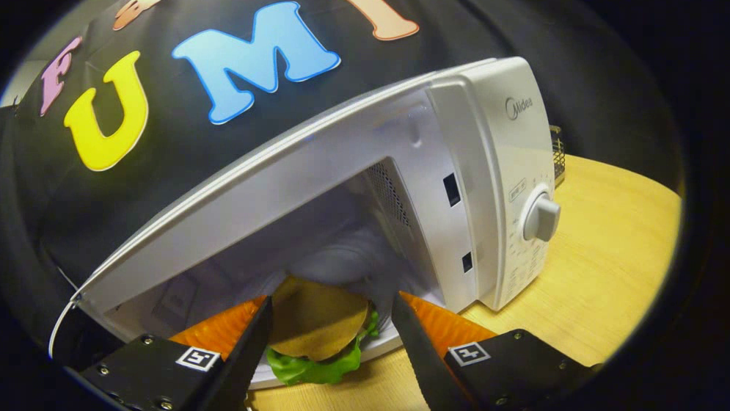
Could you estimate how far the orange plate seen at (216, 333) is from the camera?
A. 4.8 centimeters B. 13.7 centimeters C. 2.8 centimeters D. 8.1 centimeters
D.
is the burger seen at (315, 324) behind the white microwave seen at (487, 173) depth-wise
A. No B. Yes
B.
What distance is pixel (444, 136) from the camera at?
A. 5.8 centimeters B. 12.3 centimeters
B.
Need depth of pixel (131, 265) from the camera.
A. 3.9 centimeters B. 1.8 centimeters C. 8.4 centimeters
C.
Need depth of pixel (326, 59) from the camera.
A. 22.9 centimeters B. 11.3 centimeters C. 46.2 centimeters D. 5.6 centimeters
C.
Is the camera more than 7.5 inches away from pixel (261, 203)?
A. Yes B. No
B.
